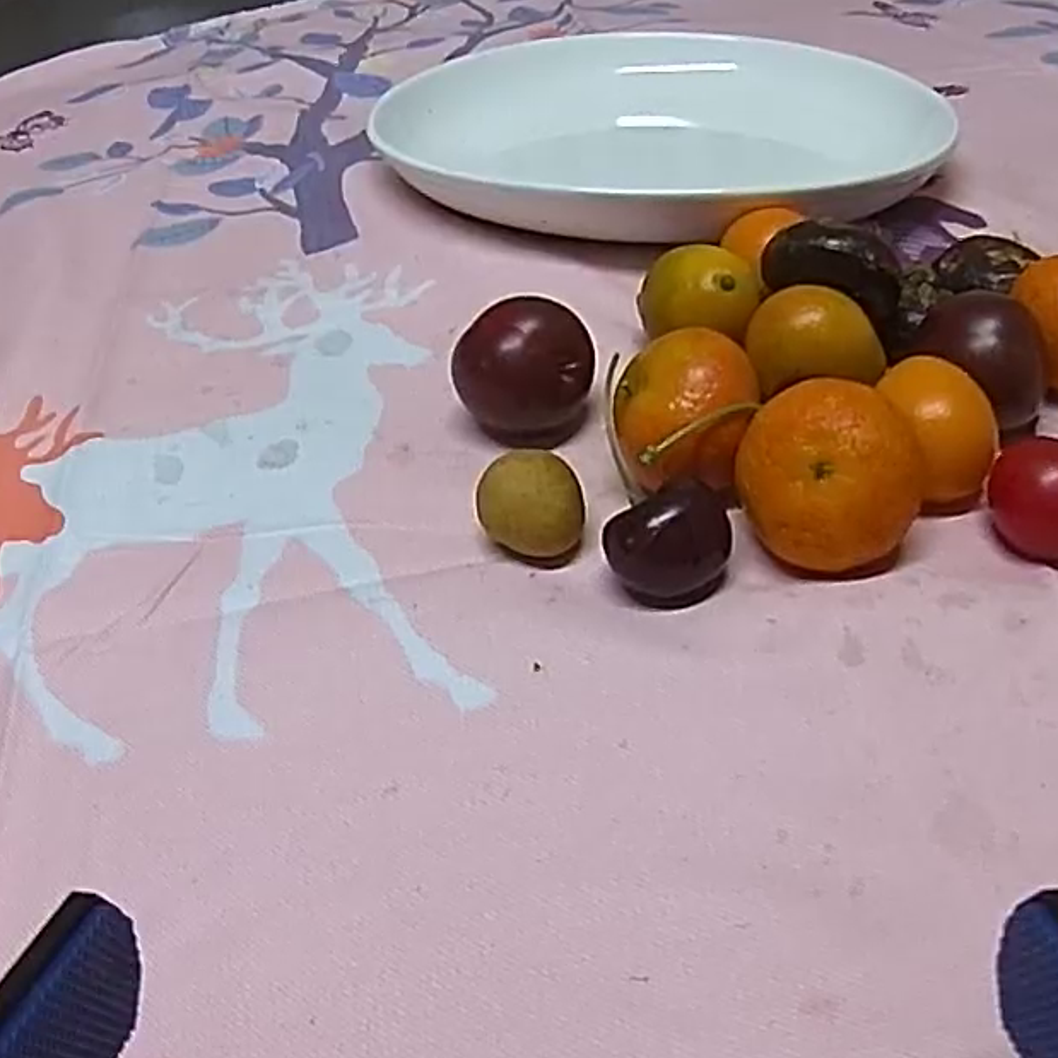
Is the yellow-green fruit located at (529, 501) narrow enough for fingers limited to a 13 mm opening?
A. Yes
B. No

B

From the viewpoint of the camera, is the white oval dish located at (614, 139) to the right or left of the red tomato located at (1041, 486)?
A. right
B. left

B

State whether the yellow-green fruit located at (529, 501) lies to the right or left of the red tomato located at (1041, 486) as seen in the image.
A. right
B. left

B

Relative to where the yellow-green fruit located at (529, 501) is, is the white oval dish located at (614, 139) farther from the lens or closer to it?
A. farther
B. closer

A

If the robot picked up the yellow-green fruit located at (529, 501), which way would it have to carry it in the image to reach the white oval dish located at (614, 139), down or up?
A. down
B. up

B

Which is it for the white oval dish located at (614, 139) to reach the red tomato located at (1041, 486): farther from the camera, or closer to it?
A. closer
B. farther

A

If the robot picked up the white oval dish located at (614, 139), which way would it have to carry it in the image to reach the red tomato located at (1041, 486), down or up?
A. down
B. up

A

